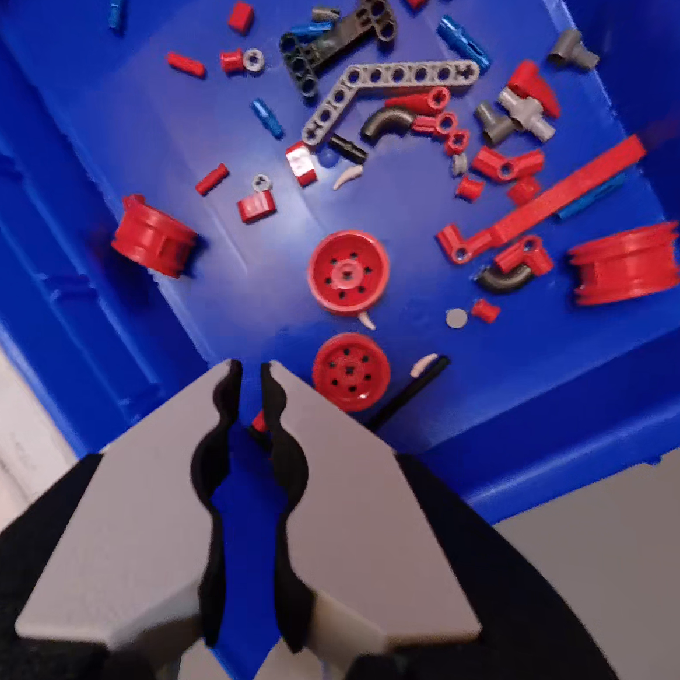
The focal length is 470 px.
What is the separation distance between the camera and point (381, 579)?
0.069 metres

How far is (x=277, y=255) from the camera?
211 millimetres

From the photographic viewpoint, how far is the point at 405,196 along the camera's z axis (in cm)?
21.0

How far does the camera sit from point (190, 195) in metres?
0.209

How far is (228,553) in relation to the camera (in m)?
0.149

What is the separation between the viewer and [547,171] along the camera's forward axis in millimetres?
210

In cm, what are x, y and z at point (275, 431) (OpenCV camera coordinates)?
(-1.5, 2.1, 10.3)

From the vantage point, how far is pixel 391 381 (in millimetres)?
217

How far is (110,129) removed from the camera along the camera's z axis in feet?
0.673

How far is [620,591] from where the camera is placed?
22.8cm

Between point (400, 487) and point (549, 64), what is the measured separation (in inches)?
7.15

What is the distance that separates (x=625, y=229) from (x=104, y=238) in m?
0.203

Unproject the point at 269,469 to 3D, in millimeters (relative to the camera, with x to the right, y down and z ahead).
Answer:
(-35, 62, 211)

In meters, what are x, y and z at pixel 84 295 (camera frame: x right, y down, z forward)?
(-0.090, -0.015, 0.153)
